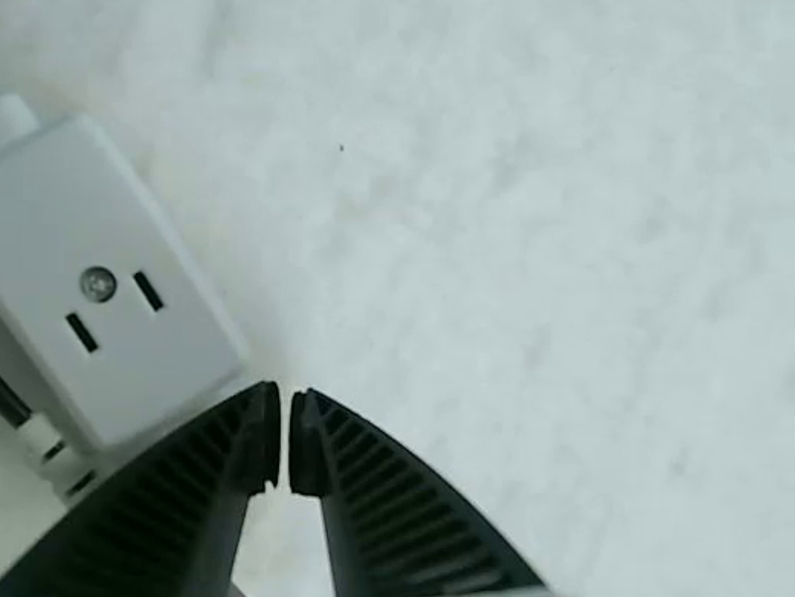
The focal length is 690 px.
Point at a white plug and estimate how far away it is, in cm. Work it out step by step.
Location: (78, 257)
Edge pixels: (2, 315), (159, 206)
Apparent span = √((159 - 2)² + (315 - 206)²) = 191 px
Real span ≈ 3.0 cm
Depth = focal length × real span / apparent span = 690 × 3.0 / 191 = 10.8 cm
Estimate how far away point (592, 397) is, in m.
0.146
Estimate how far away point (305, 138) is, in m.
0.133
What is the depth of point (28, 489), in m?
0.127
